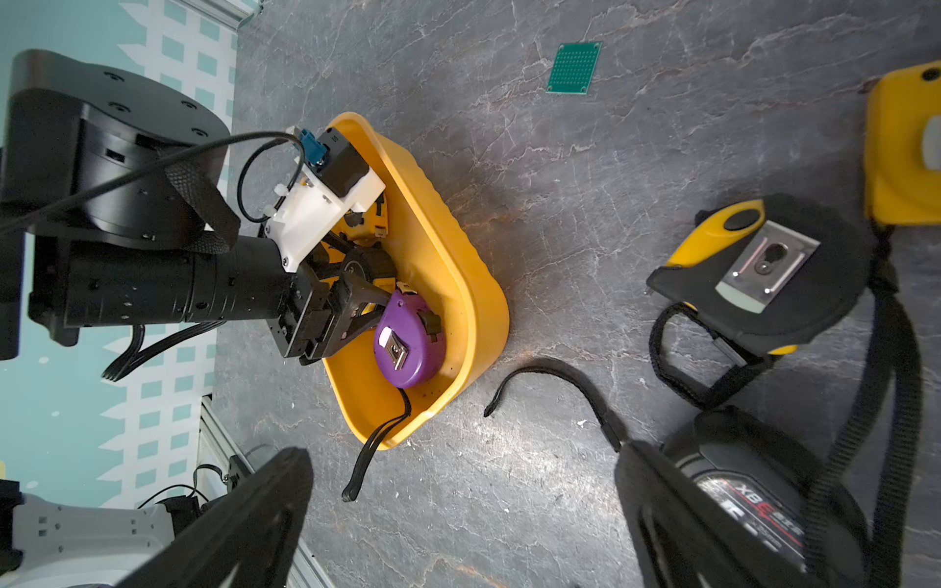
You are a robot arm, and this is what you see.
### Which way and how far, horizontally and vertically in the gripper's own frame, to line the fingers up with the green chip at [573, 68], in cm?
The gripper should go 7.3 cm to the right and 11.1 cm up.

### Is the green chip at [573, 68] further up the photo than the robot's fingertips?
Yes.

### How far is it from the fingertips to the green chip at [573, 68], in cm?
The gap is 24.0 cm.

